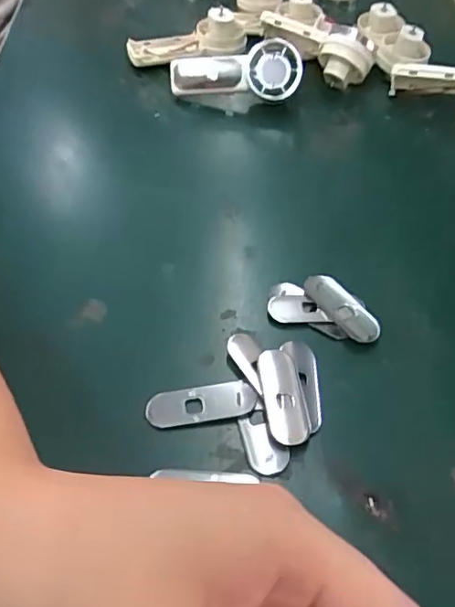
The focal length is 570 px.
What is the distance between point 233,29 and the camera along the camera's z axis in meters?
0.461

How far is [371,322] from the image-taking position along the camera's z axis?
0.293m

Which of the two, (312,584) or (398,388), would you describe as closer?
(312,584)

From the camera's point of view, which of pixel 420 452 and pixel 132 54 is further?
pixel 132 54

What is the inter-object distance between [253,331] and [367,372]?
62 mm

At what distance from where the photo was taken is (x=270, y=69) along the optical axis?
42.5 cm

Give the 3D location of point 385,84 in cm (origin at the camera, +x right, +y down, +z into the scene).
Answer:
(12.4, -17.0, 45.7)

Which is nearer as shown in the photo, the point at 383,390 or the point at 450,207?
the point at 383,390

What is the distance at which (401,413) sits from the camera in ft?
0.874

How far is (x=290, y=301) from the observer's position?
0.308 metres

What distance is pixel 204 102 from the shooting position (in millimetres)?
436

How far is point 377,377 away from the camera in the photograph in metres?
0.278

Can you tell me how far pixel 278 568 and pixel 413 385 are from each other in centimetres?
17.4

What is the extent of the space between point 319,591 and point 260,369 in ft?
0.513

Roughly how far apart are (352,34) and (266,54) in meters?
0.067

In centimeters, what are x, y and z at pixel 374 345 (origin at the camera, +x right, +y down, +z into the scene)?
(7.5, 2.1, 28.8)

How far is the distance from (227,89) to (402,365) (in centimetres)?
25.5

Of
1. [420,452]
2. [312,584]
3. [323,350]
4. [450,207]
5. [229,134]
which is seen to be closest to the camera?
[312,584]

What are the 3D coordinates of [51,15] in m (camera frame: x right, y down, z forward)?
(-0.210, -0.343, 0.724)

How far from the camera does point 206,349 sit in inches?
11.22

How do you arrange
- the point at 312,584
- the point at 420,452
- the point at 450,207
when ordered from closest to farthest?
the point at 312,584
the point at 420,452
the point at 450,207

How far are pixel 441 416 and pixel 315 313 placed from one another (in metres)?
0.082

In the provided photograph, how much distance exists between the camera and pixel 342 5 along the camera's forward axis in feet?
1.798
